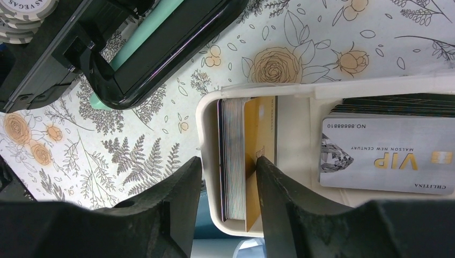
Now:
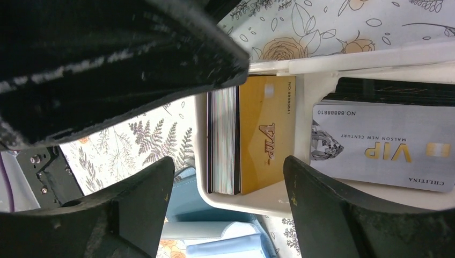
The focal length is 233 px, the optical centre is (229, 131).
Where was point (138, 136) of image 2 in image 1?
[114, 154]
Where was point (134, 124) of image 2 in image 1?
[109, 141]
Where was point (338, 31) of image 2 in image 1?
[332, 42]
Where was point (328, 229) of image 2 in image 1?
on the gripper
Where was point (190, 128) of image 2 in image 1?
[176, 144]
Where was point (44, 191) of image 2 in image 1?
out of view
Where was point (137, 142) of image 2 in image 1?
[114, 160]
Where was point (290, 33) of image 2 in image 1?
[283, 43]
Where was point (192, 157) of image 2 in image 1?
hidden
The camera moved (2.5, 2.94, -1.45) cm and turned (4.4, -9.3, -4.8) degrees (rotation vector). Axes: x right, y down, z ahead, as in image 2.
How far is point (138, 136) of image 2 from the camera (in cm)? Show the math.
In image 1: (114, 154)
Lens distortion: small
With the camera's turn undone = (114, 154) rotated by (-4.4, 9.3, 4.8) degrees = (155, 163)
Disparity in y = 163 − 136 = 27 px
Pixels from centre = 163 − 131 = 32 px
Depth = (focal length × move down − pixels from centre × move ahead) / disparity = (233 × 2.94 − 32 × (-1.45)) / 27 = (685.02 − (-46.4)) / 27 = 731.42 / 27 = 27.1 cm
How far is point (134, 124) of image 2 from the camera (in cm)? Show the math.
In image 1: (109, 141)
Lens distortion: small
With the camera's turn undone = (109, 141) rotated by (-4.4, 9.3, 4.8) degrees = (152, 150)
Disparity in y = 150 − 124 = 26 px
Pixels from centre = 150 − 131 = 19 px
Depth = (focal length × move down − pixels from centre × move ahead) / disparity = (233 × 2.94 − 19 × (-1.45)) / 26 = (685.02 − (-27.55)) / 26 = 712.57 / 26 = 27.4 cm
